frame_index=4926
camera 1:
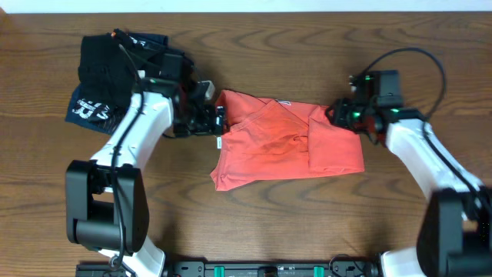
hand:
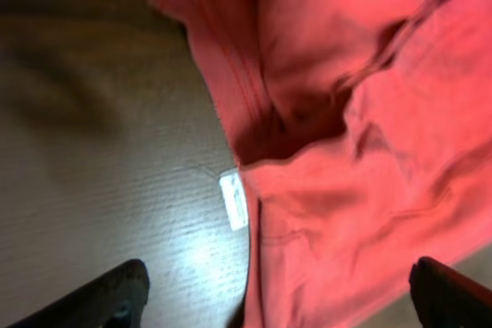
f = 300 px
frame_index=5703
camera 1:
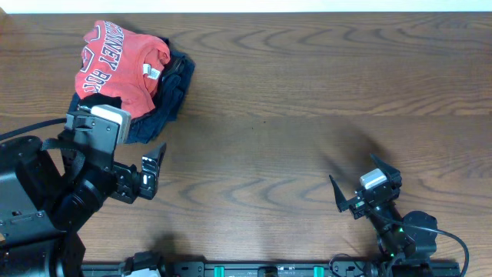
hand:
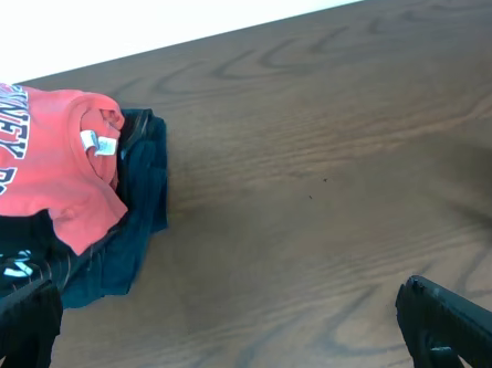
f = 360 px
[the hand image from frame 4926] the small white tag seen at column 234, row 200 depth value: 16.4 cm
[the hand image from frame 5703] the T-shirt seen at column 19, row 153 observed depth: 40.6 cm
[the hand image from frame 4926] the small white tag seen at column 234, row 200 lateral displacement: 2.5 cm left
